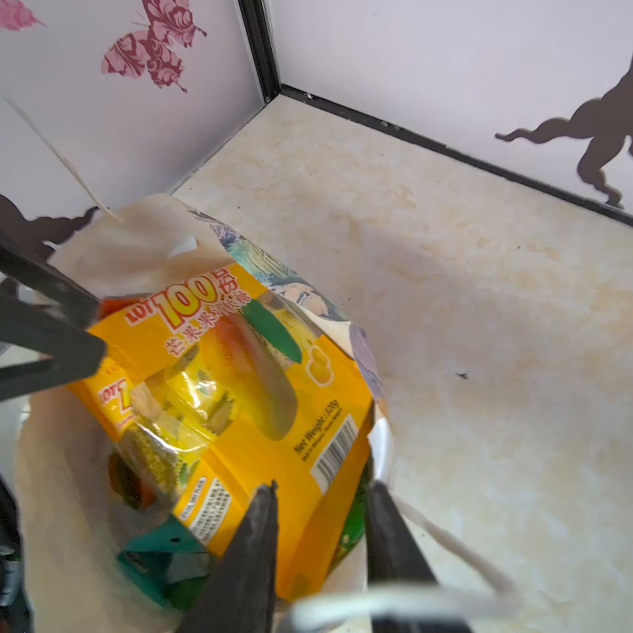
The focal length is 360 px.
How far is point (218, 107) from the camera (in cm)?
68.5
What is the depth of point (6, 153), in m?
0.470
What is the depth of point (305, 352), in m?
0.224
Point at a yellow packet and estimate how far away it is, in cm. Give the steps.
Position in the image: (229, 399)
Opposite edges: (130, 307), (345, 518)
Size in pixels = sqrt((345 - 130)^2 + (518 - 307)^2) = 301 px
Physical size ≈ 16.1 cm
Depth = focal length * physical size / size in pixels = 360 * 16.1 / 301 = 19.3 cm
